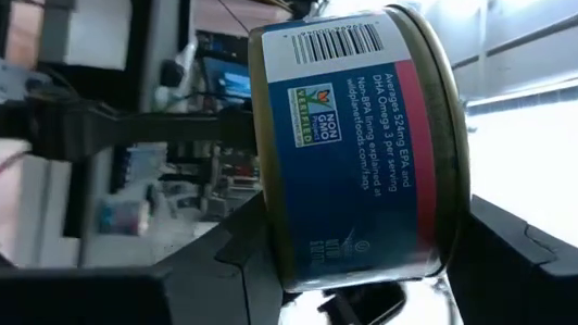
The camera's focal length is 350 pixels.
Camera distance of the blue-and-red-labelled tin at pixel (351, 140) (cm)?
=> 7.8 centimeters
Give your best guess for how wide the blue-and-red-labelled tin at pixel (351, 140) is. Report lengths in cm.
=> 4.7 centimeters
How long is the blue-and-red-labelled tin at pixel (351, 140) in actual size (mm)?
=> 69 millimeters
